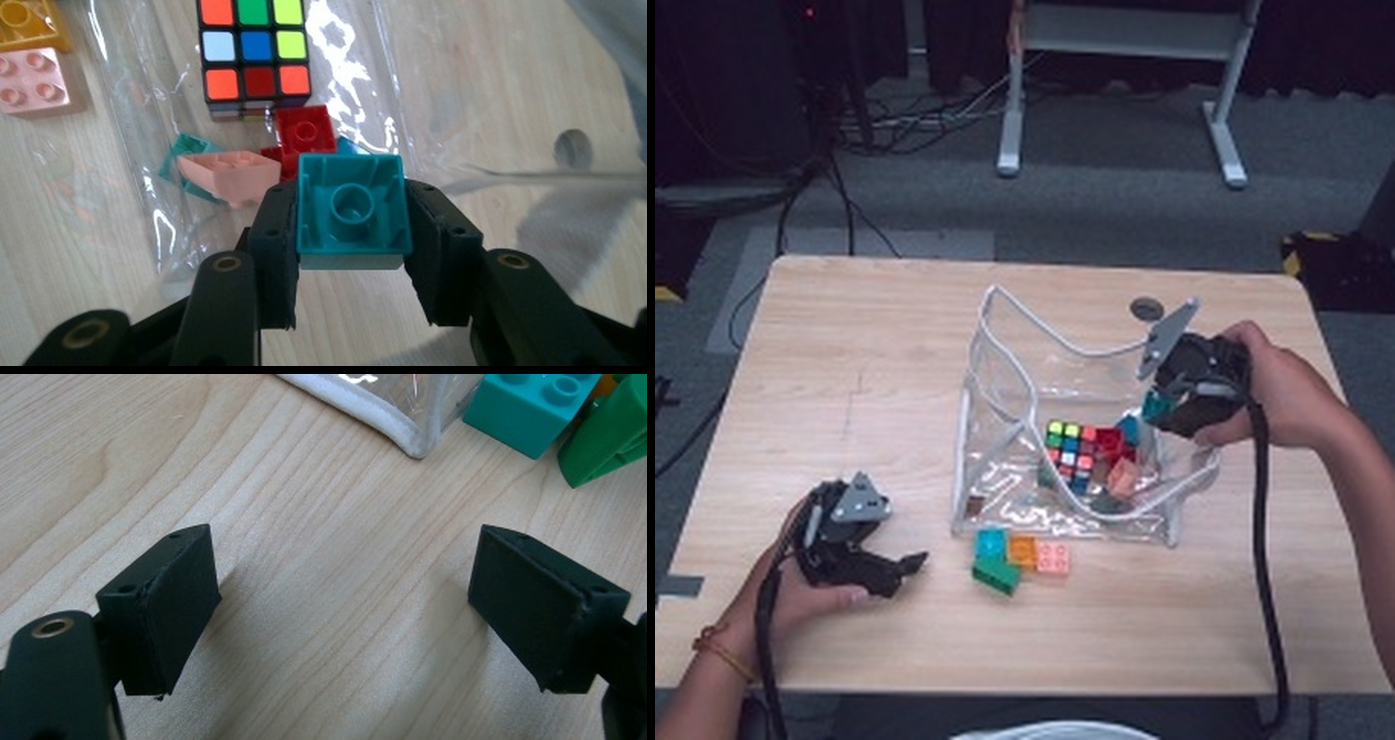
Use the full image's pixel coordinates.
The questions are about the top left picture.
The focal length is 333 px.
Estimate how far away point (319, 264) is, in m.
0.093
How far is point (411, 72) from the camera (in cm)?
25.9
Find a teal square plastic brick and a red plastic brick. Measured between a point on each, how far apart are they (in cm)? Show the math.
Teal square plastic brick: at (351, 208), depth ~ 10.2 cm
Red plastic brick: at (305, 133), depth ~ 20.0 cm
Gap across the image ~ 4.2 cm
Depth gap = 20.0 - 10.2 = 9.8 cm
Distance = sqrt(gap across the image**2 + depth gap**2) = sqrt(4.2**2 + 9.8**2) = 10.7 cm
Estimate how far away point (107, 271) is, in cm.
20.3
